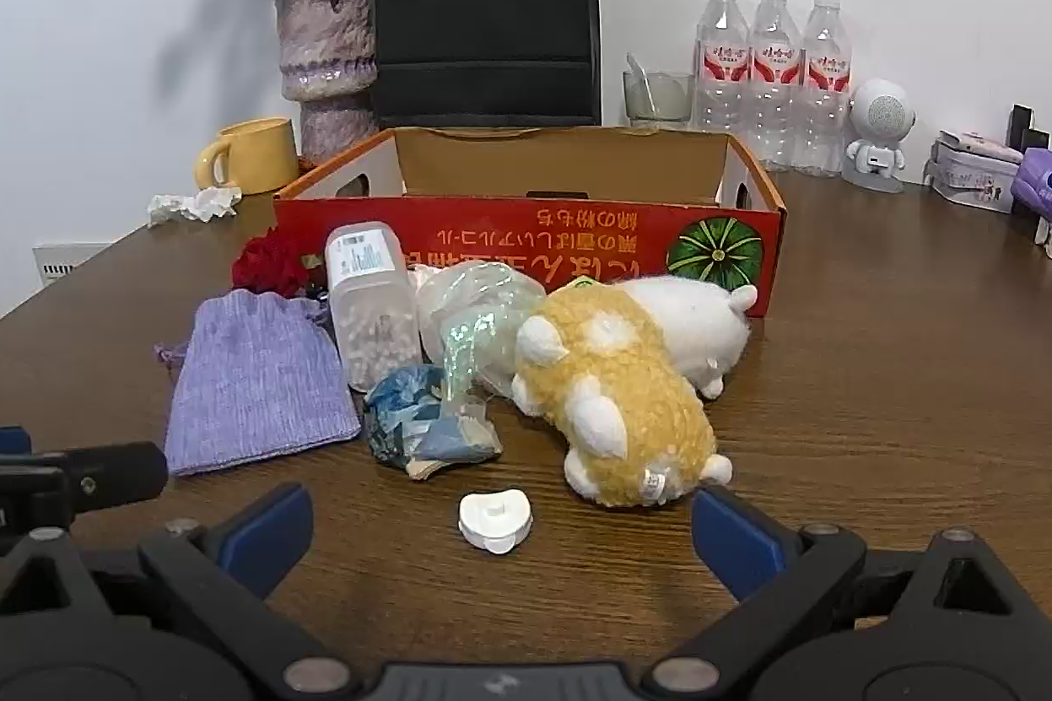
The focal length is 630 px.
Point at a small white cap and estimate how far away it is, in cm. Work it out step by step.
Location: (495, 521)
Opposite edges: (458, 528), (533, 519)
Apparent span = √((533 − 458)² + (528 − 519)²) = 76 px
Physical span ≈ 2.8 cm
Distance from the camera = focal length × physical span ÷ apparent span = 630 × 2.8 ÷ 76 = 23.2 cm
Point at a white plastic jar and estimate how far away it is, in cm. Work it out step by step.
Location: (373, 317)
Opposite edges: (331, 311), (416, 303)
Apparent span = √((416 − 331)² + (311 − 303)²) = 85 px
Physical span ≈ 4.2 cm
Distance from the camera = focal length × physical span ÷ apparent span = 630 × 4.2 ÷ 85 = 31.1 cm
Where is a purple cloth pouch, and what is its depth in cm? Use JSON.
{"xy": [259, 385], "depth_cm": 30.4}
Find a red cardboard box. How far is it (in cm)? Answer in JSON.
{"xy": [529, 241], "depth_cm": 37.7}
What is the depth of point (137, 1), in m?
0.807
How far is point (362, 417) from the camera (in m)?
0.305
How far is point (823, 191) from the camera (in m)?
0.625
